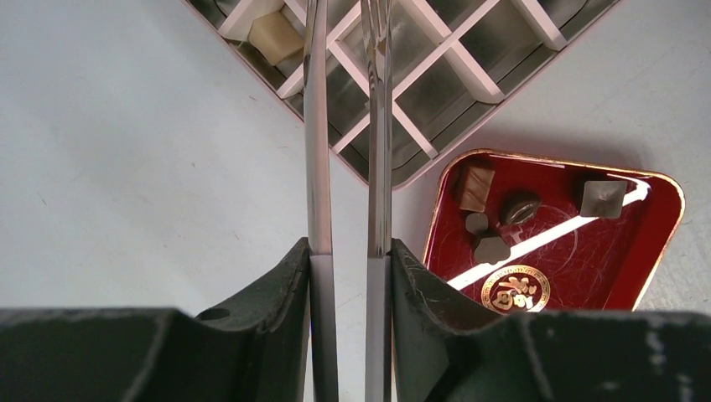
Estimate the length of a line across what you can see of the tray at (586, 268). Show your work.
Real size ≈ 16.6 cm
Edge pixels: (431, 222), (661, 254)
Apparent size = √((661 - 431)² + (254 - 222)²) = 232 px
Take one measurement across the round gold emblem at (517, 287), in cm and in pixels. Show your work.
Real size ≈ 5.5 cm
Edge pixels: (481, 290), (549, 286)
Apparent size = √((549 - 481)² + (290 - 286)²) = 68 px
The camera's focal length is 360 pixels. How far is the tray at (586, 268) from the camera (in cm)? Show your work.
Depth = focal length × real size / apparent size = 360 × 16.6 / 232 = 25.8 cm
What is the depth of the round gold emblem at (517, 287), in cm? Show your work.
Depth = focal length × real size / apparent size = 360 × 5.5 / 68 = 29.1 cm
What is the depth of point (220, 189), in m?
0.295
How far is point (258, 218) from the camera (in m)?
0.301
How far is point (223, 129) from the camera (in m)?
0.276
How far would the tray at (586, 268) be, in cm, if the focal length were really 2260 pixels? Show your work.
Depth = focal length × real size / apparent size = 2260 × 16.6 / 232 = 161.7 cm
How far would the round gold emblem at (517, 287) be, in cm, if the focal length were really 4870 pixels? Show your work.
Depth = focal length × real size / apparent size = 4870 × 5.5 / 68 = 393.9 cm
